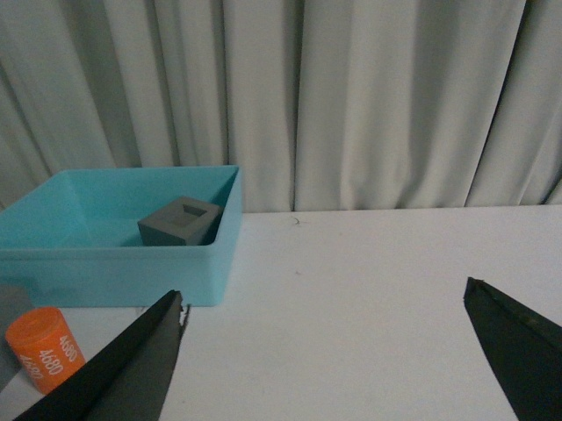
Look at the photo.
After turning the image 90 degrees counterclockwise, is the inner cube near (180, 222) above or below the cylinder near (44, 350)? -> Above
If the column index for the cylinder near (44, 350) were accidentally copied from the inner cube near (180, 222), would it be too small or too large, with columns numbered left to right? -> Too large
